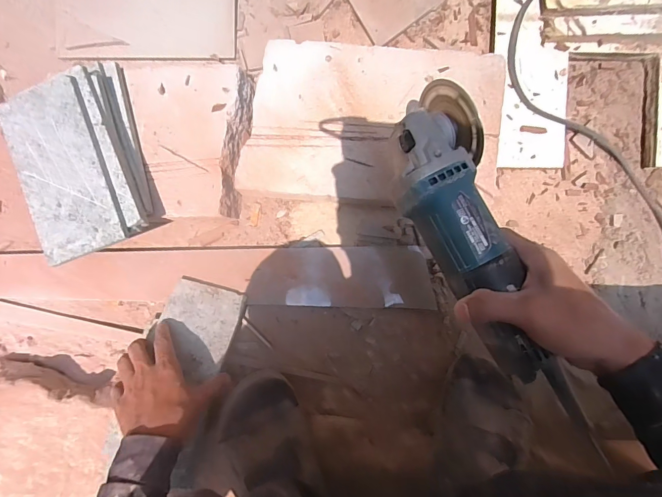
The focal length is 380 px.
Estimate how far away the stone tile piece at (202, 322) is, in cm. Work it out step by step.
Opposite edges: (229, 288), (188, 381)
Actual size ≈ 13.8 cm
Size in the image = √((229 − 188)² + (381 − 288)²) = 102 px
Depth = focal length × actual size / size in the image = 380 × 13.8 / 102 = 51.4 cm
